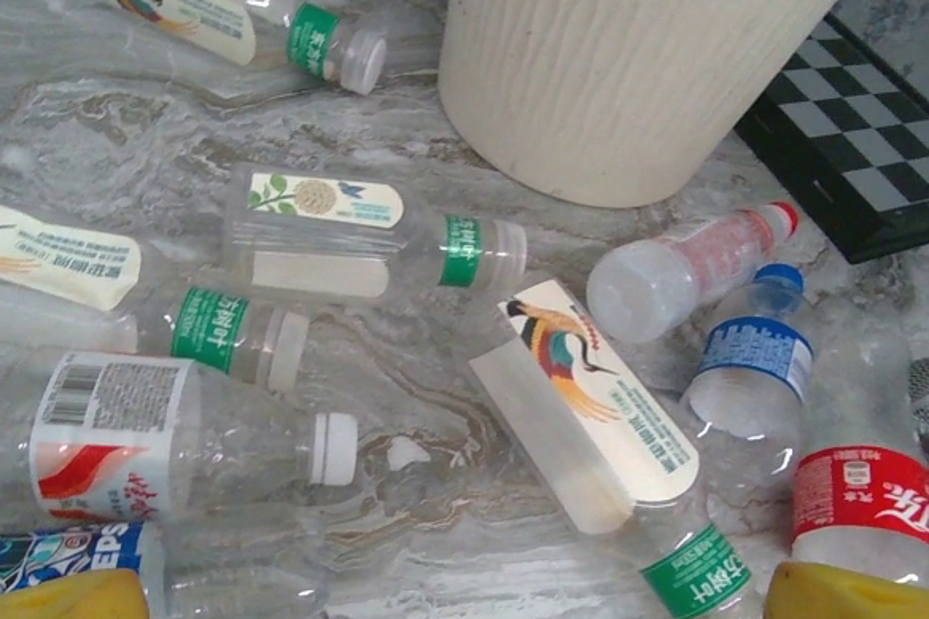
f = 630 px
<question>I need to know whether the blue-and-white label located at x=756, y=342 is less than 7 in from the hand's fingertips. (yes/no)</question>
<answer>no</answer>
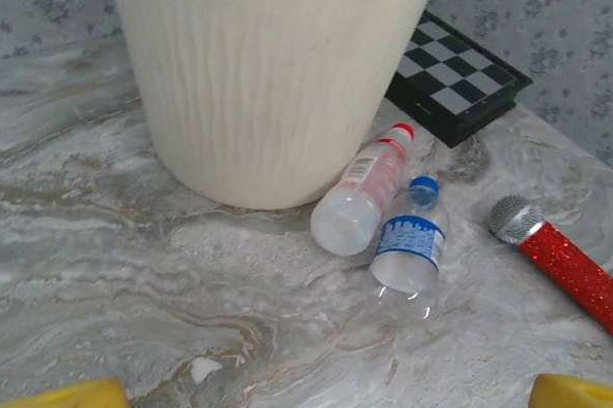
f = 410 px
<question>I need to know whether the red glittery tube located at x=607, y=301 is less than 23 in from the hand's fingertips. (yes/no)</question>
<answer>yes</answer>
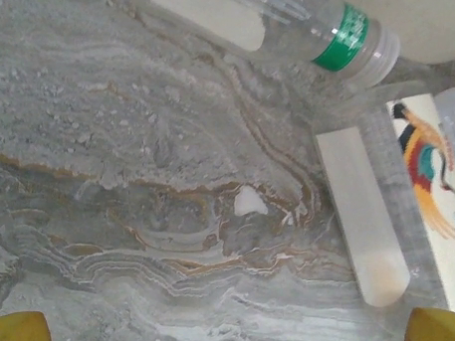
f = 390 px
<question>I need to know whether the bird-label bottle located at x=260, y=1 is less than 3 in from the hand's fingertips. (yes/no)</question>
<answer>no</answer>
